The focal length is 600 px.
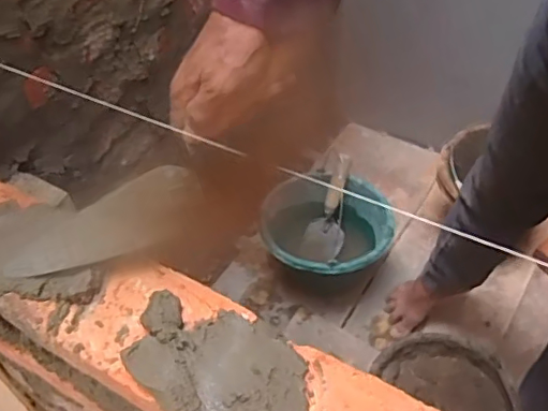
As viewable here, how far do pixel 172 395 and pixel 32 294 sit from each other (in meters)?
0.149

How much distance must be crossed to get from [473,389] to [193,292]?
725 mm

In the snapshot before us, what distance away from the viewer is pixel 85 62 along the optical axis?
804mm

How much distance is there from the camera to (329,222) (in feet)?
4.251

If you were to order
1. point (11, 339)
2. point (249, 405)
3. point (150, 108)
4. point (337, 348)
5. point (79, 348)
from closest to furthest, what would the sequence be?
point (249, 405), point (79, 348), point (11, 339), point (150, 108), point (337, 348)

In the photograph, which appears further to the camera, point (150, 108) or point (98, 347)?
point (150, 108)

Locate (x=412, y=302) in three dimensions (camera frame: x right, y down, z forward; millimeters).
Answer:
(275, 192, 1171)

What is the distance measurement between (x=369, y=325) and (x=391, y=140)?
544 millimetres

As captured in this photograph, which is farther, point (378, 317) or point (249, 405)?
point (378, 317)

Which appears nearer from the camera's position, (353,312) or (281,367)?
(281,367)

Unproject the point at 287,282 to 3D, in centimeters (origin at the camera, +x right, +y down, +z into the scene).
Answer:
(3.2, 17.5, 134.5)

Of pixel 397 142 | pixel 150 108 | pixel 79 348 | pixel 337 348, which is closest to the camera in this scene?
pixel 79 348

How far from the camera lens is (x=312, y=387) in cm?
42.7

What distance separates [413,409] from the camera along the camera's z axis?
0.413m

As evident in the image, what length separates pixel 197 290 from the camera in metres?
0.479

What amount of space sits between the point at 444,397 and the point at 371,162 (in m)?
0.708

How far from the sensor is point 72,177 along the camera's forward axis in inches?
33.99

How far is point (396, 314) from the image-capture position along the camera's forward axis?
121.6 cm

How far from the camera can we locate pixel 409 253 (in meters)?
1.359

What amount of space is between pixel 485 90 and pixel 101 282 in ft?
3.911

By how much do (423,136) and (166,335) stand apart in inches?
49.70

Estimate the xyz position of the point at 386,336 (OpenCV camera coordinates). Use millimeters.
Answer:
(237, 276, 1242)

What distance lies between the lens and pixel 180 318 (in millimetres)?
460
